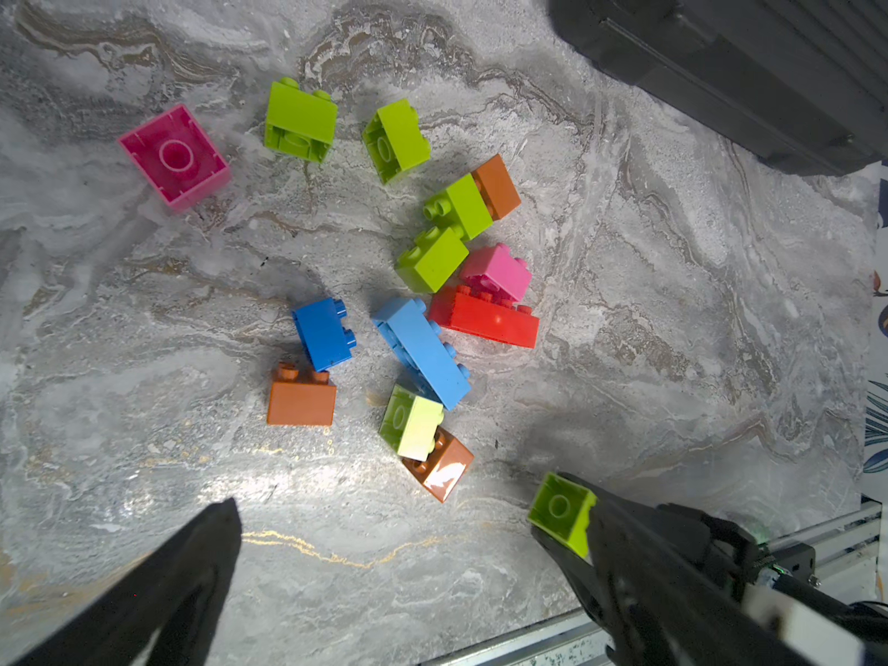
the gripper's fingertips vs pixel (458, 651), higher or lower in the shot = higher
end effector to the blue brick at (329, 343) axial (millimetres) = 100
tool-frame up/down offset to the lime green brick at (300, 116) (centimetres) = 9 up
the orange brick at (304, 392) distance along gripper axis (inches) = 3
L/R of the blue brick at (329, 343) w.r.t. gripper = left
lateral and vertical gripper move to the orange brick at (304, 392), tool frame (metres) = 0.05 to the left and 0.03 down
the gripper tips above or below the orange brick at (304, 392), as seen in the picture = below
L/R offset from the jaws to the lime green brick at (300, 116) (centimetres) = 5 to the left
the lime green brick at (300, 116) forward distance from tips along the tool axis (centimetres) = 14
